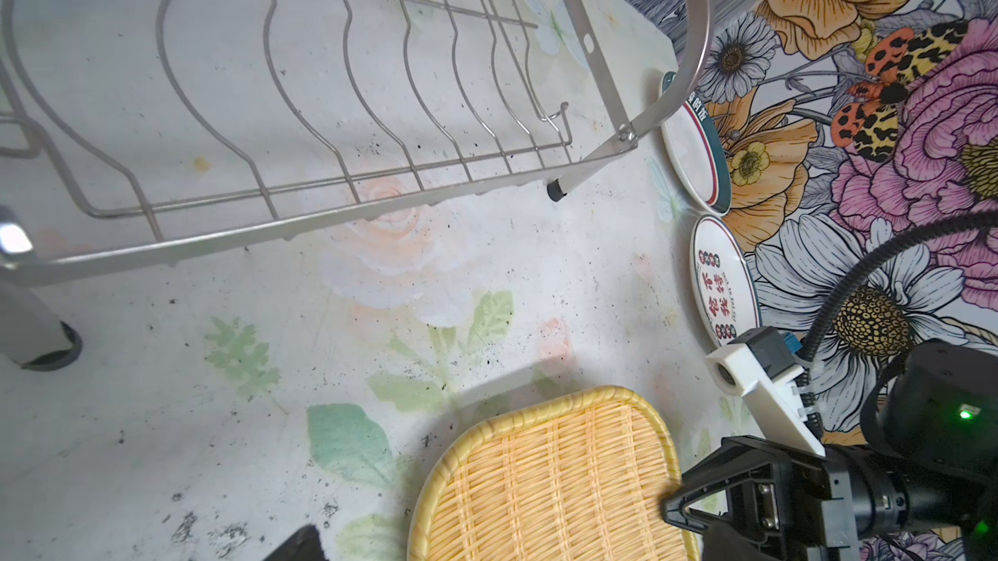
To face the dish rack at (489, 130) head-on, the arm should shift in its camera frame up.
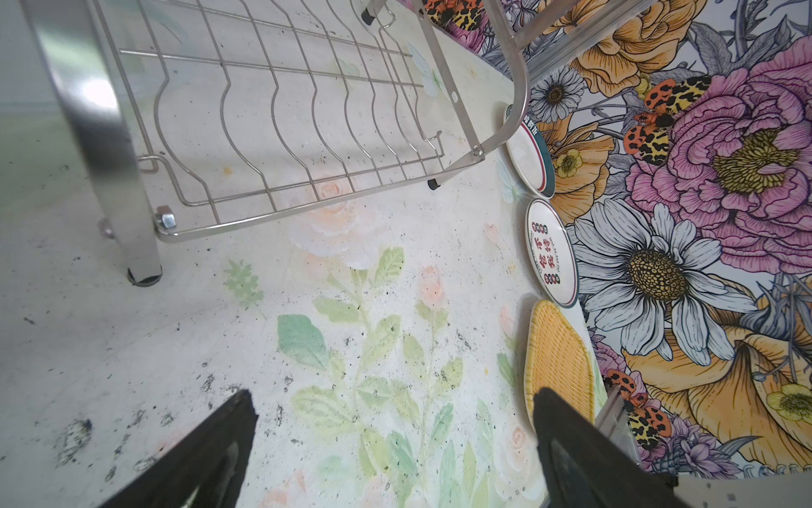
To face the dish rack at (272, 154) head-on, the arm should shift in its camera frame up.
